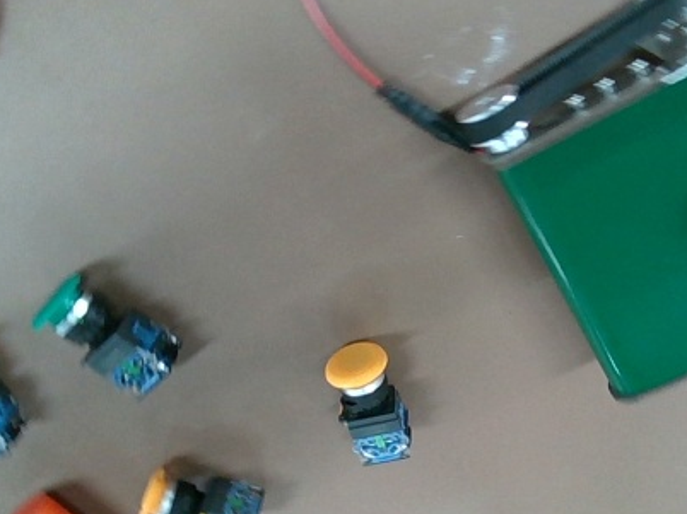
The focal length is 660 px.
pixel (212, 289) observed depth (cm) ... 40.7
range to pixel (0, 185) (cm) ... 38.6
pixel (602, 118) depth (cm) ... 27.4
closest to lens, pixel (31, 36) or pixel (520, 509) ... pixel (31, 36)
